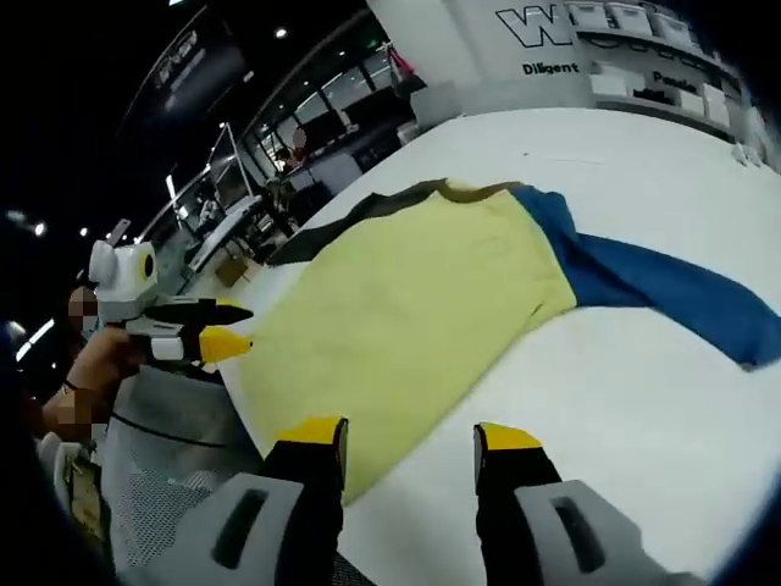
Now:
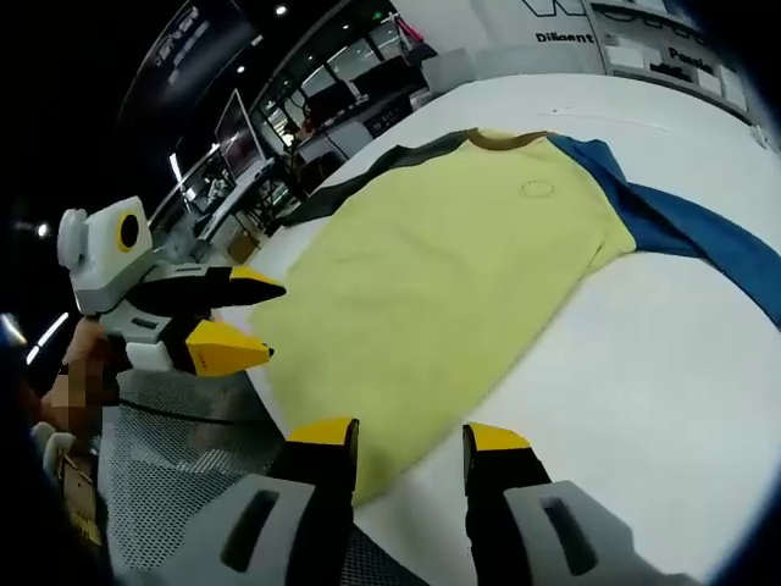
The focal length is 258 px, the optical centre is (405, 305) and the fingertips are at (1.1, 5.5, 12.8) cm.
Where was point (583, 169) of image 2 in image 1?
[537, 224]
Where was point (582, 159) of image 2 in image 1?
[538, 213]
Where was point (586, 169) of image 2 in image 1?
[539, 224]
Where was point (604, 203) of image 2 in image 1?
[551, 260]
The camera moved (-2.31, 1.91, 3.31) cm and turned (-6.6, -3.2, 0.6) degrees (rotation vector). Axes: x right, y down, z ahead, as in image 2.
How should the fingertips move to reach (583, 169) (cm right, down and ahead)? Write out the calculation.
Match in image 1: (537, 224)
Lens distortion: too large to triangulate
Depth ≈ 17.3 cm
Right of the camera ≈ 16.8 cm
Down from the camera ≈ -12.9 cm
Offset = (right, down, depth) - fingertips = (16.8, -12.9, 17.3) - (1.1, 5.5, 12.8) = (15.7, -18.4, 4.5) cm
Would closing now pinch that exact spot? no
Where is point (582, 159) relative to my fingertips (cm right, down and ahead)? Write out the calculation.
Match in image 1: (538, 213)
Lens distortion: too large to triangulate
Depth ≈ 17.8 cm
Right of the camera ≈ 17.5 cm
Down from the camera ≈ -14.5 cm
Offset = (right, down, depth) - fingertips = (17.5, -14.5, 17.8) - (1.1, 5.5, 12.8) = (16.4, -20.0, 5.0) cm
Would closing now pinch that exact spot? no
